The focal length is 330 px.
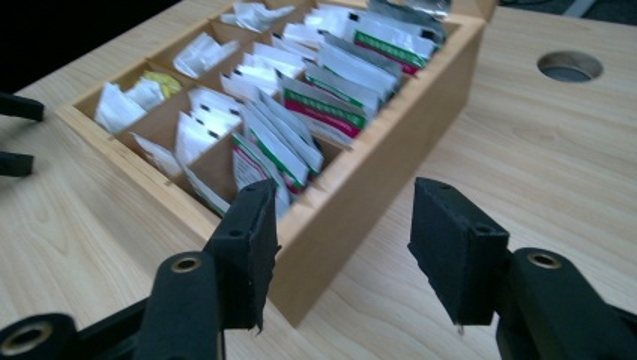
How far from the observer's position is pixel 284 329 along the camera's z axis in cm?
19.2

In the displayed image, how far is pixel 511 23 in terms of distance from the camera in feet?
1.144

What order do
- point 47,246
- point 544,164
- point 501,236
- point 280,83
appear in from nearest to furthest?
point 501,236, point 280,83, point 544,164, point 47,246

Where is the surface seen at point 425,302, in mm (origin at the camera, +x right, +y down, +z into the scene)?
(63, 71, 189)

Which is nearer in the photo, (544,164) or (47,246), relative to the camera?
(544,164)

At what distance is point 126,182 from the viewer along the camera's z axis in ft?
0.948

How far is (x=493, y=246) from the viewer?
0.231 ft

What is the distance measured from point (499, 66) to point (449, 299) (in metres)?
0.299

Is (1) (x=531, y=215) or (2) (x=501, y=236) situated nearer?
(2) (x=501, y=236)

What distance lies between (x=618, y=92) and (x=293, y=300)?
0.305 meters

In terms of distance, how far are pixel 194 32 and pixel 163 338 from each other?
0.983 ft

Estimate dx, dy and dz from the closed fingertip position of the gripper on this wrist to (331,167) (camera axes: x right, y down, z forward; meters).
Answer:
(-0.002, -0.013, 0.051)

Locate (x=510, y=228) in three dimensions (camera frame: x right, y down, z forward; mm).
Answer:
(123, 31, 207)

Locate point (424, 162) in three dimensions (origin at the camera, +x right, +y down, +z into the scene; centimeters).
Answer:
(8.2, -1.3, 25.0)

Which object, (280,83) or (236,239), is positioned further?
(280,83)

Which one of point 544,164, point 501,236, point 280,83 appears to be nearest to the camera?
point 501,236

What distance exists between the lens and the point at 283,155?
0.159 meters

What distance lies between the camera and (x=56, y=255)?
25.2cm

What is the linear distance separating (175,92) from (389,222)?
17.5 centimetres

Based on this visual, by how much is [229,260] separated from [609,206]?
9.65 inches

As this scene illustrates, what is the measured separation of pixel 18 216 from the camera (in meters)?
0.285

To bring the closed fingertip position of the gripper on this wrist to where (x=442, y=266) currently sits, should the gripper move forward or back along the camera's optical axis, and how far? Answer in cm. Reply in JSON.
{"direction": "back", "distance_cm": 3.0}

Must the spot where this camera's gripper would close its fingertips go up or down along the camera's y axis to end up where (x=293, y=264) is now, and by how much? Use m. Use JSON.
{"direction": "down", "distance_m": 0.034}

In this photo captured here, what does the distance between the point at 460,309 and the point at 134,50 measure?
1.707 feet

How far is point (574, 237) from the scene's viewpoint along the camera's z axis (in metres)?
0.197

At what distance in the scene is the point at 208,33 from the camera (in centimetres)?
29.9

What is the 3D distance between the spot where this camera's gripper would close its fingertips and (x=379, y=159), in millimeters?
76
